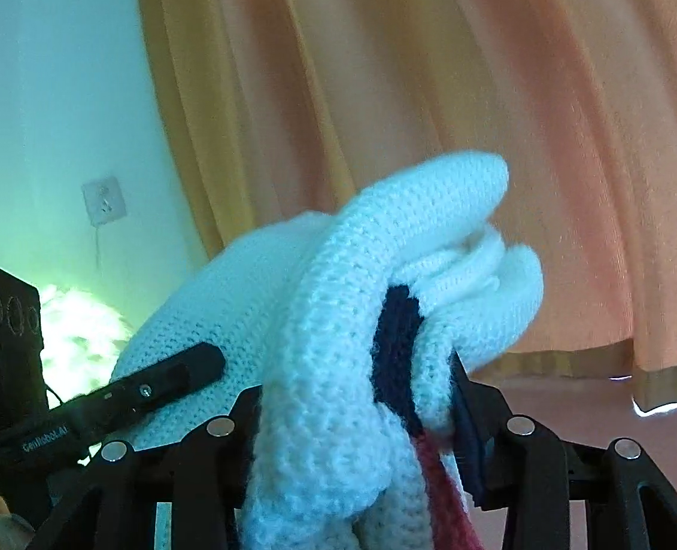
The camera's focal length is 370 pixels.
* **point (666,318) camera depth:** 297mm
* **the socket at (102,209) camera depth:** 707mm
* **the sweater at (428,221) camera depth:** 112mm
